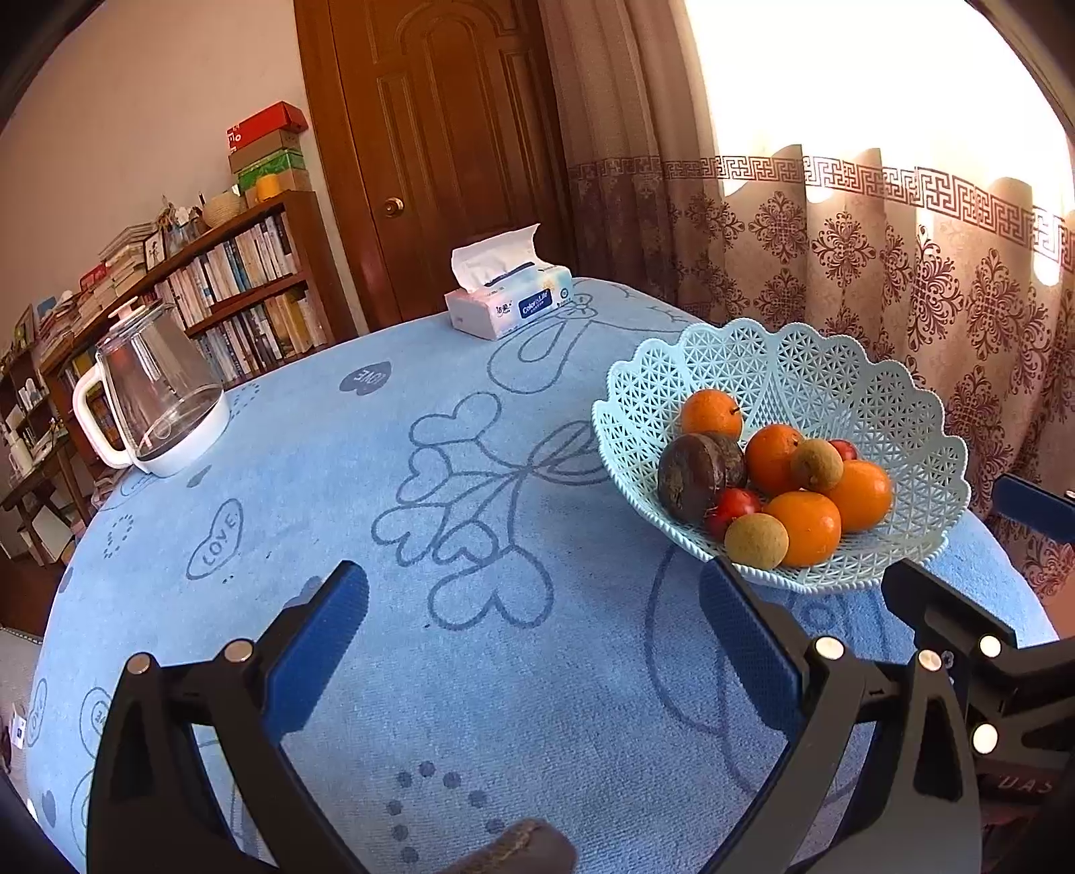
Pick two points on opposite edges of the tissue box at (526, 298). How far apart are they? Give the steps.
Real span ≈ 15.2 cm
Edges: (451, 321), (572, 285)
Span in pixels = √((572 - 451)² + (321 - 285)²) = 126 px
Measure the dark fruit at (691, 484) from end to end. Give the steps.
Real span ≈ 4.1 cm
Edges: (691, 434), (691, 523)
Span in pixels = 523 - 434 = 89 px
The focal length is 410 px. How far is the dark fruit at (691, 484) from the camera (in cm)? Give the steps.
Distance = focal length × real span / span in pixels = 410 × 4.1 / 89 = 18.9 cm
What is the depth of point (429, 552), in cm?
21.9
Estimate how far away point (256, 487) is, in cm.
29.2
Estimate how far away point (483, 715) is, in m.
0.14
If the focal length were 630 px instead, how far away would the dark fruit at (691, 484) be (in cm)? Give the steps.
Distance = focal length × real span / span in pixels = 630 × 4.1 / 89 = 29.0 cm
